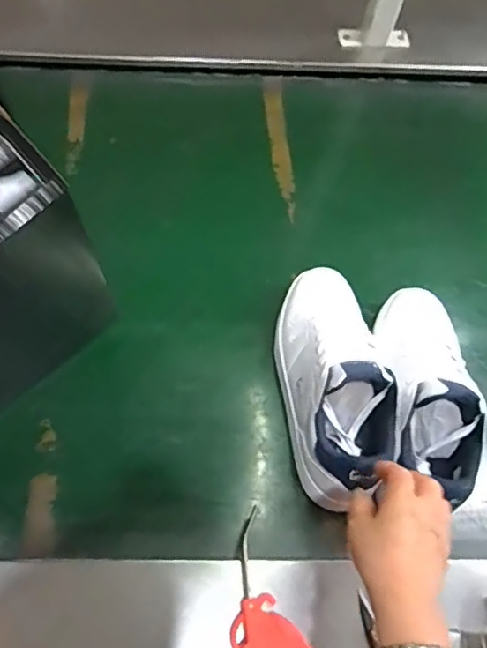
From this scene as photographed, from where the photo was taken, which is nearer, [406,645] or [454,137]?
[406,645]

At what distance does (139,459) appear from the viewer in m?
0.62

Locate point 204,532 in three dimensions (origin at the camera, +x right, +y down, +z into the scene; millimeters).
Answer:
(-42, 220, 578)

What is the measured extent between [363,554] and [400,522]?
3.6 cm

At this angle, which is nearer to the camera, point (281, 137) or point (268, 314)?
point (268, 314)

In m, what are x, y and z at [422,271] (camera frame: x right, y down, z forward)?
(0.239, -0.069, 0.790)

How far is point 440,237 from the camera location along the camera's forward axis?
0.83 m

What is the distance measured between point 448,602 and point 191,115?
2.390 ft

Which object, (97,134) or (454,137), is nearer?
(97,134)

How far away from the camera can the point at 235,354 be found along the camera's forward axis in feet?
2.26

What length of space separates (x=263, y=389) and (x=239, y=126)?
430 millimetres

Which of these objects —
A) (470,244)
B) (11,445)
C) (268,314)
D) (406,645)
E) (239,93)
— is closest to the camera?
(406,645)

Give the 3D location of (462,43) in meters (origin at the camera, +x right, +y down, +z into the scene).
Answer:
(0.352, -0.453, 0.981)

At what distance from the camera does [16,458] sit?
0.59m

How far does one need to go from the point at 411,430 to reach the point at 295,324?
17.2 cm

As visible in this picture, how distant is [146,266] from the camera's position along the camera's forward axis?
71.6cm

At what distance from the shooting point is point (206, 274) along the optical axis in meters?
0.73

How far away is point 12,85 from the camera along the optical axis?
84.3 cm

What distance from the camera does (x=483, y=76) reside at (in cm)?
97.2

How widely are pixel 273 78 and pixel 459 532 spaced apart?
2.387ft

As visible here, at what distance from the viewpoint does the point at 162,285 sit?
0.71 meters

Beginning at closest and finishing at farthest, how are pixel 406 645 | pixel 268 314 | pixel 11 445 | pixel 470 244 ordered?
pixel 406 645, pixel 11 445, pixel 268 314, pixel 470 244

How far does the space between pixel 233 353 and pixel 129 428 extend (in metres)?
0.16
